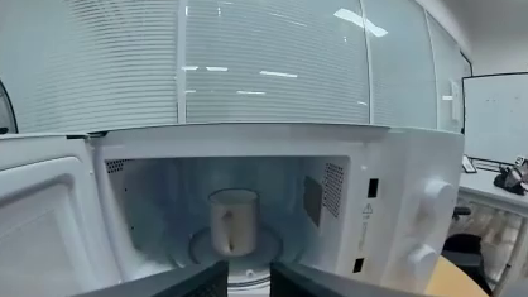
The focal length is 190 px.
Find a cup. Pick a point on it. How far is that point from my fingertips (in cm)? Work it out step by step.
Where the fingertips would meet: pixel (261, 259), depth ≈ 11.0 cm
Cup: pixel (234, 207), depth ≈ 26.8 cm
Forward = object depth - fingertip depth = 26.8 - 11.0 = 15.8 cm
Right of the fingertips ≈ -2.8 cm
Down from the fingertips ≈ -0.2 cm
Distance = √(forward² + right² + down²) = √(15.8² + (-2.8)² + (-0.2)²) = 16.0 cm
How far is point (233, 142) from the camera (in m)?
0.185
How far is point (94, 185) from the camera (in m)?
0.183
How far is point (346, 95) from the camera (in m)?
0.959
